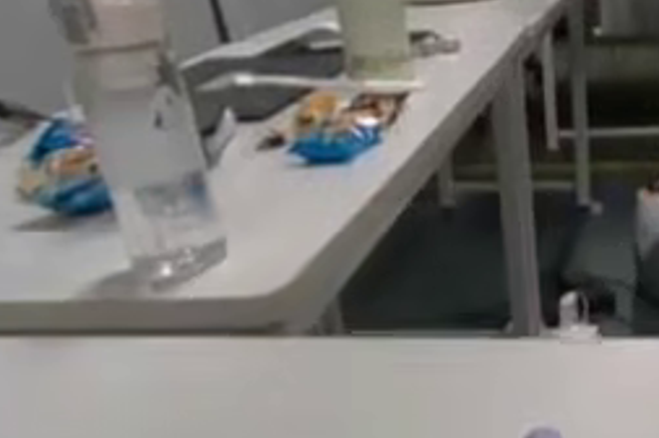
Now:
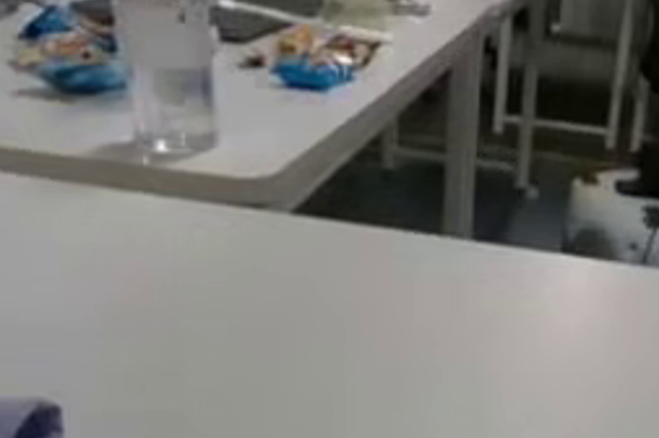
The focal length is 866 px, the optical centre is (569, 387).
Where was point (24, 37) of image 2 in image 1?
[31, 159]
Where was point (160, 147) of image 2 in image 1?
[164, 270]
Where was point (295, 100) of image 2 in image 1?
[317, 179]
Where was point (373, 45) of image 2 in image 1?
[401, 97]
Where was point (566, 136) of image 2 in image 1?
[623, 142]
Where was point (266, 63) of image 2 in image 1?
[286, 141]
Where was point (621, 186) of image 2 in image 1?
out of view
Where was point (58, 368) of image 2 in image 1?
out of view
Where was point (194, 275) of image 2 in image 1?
out of view
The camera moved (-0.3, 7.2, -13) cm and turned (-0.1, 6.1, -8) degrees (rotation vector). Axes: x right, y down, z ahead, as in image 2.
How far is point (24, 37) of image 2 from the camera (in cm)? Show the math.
In image 1: (31, 159)
Lens distortion: small
Without the rotation = (31, 159) rotated by (0.1, -6.1, 8) degrees = (-65, 55)
Shift in x = -65 - 24 = -89 px
Pixels from centre = -65 - 569 = -634 px
Depth = (focal length * move right - pixels from centre * move ahead) / shift = (866 * (-0.3) - (-634) * (-13)) / (-89) = (-259.8 - 8242) / (-89) = -8501.8 / (-89) = 95.5 cm
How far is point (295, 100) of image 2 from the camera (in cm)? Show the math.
In image 1: (317, 179)
Lens distortion: small
Without the rotation = (317, 179) rotated by (0.1, -6.1, 8) degrees = (247, 129)
Shift in x = 247 - 295 = -48 px
Pixels from centre = 247 - 569 = -322 px
Depth = (focal length * move right - pixels from centre * move ahead) / shift = (866 * (-0.3) - (-322) * (-13)) / (-48) = (-259.8 - 4186) / (-48) = -4445.8 / (-48) = 92.6 cm
